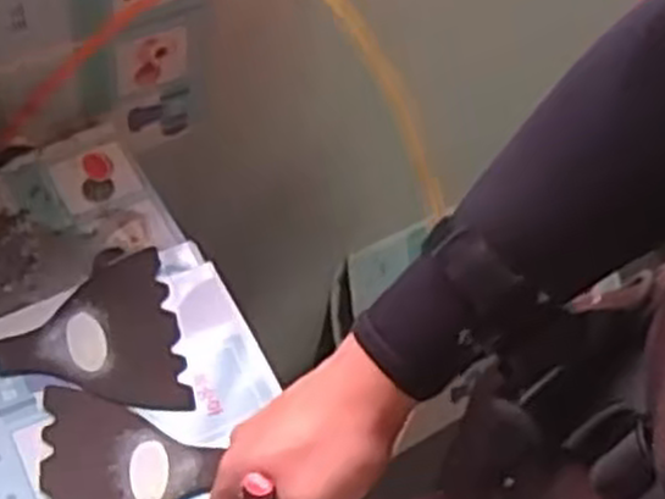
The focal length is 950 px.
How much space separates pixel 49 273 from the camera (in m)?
0.717

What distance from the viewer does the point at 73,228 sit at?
2.434ft

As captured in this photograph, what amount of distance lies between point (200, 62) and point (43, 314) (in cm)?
26.8

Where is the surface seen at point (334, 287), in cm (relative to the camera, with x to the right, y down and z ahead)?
(0.0, 5.1, 125.6)

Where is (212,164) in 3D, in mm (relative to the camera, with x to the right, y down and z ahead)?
(-120, -83, 950)

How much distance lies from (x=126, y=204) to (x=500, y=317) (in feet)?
1.309

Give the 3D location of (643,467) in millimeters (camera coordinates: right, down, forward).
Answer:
(127, 92, 415)

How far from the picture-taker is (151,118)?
851 millimetres

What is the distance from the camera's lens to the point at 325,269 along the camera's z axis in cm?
122.0

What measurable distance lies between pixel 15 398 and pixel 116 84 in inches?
11.47

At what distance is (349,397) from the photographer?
0.463 meters

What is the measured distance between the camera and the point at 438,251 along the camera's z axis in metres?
0.452

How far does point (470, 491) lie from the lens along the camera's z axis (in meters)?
0.647

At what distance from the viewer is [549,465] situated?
1.569 feet

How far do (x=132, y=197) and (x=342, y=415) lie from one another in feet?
1.224

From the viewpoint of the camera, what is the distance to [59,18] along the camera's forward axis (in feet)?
2.354
